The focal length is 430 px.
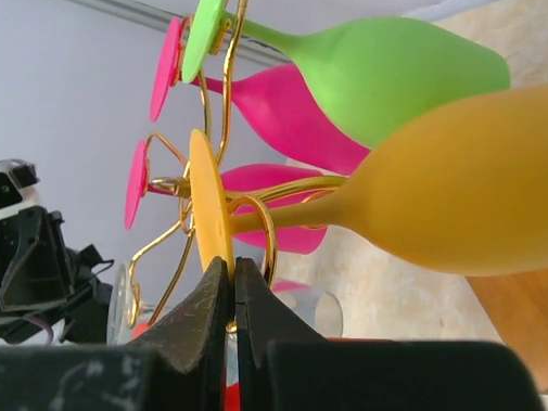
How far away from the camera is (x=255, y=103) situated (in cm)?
31.9

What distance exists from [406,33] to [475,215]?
125 mm

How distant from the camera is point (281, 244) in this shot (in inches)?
14.90

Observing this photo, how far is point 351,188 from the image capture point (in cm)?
16.3

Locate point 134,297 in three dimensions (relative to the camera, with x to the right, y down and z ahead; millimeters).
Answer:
(-97, 64, 289)

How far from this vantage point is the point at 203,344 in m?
0.074

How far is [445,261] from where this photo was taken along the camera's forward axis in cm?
15.8

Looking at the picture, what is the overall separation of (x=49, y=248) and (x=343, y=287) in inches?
16.10

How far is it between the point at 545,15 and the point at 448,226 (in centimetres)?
39.9

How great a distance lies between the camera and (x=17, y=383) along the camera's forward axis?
0.101ft

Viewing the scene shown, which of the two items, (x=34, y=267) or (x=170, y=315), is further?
(x=34, y=267)

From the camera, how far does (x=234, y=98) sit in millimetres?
324

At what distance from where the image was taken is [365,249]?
0.613 metres

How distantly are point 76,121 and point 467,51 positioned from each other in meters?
0.725

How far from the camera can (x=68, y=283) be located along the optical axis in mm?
417

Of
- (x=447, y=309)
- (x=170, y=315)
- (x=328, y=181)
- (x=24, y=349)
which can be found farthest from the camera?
(x=447, y=309)

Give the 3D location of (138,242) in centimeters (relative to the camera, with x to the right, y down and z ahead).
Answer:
(-28.0, 7.6, 85.9)

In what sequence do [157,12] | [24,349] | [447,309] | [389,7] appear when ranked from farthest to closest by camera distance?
[157,12]
[389,7]
[447,309]
[24,349]

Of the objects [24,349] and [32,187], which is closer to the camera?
[24,349]

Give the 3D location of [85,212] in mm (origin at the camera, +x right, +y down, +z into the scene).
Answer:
(-369, 13, 808)

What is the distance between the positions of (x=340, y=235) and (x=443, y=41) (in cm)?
46.2

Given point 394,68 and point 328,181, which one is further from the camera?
point 328,181

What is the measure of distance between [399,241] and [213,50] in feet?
0.422
